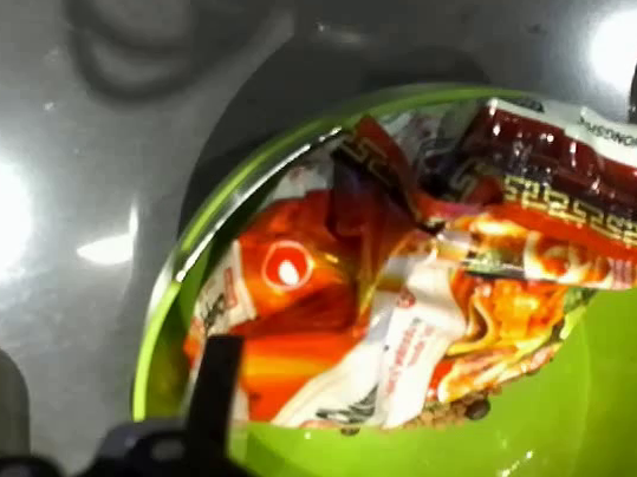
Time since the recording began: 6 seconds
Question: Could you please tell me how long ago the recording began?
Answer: 6 seconds

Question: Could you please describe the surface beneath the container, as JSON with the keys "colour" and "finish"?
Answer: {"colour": "grey", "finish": "shiny"}

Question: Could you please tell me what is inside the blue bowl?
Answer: The bowl is green; it holds food packets.

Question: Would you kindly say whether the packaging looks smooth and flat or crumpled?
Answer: Crumpled

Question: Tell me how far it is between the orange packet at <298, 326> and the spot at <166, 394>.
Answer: 5.7 cm

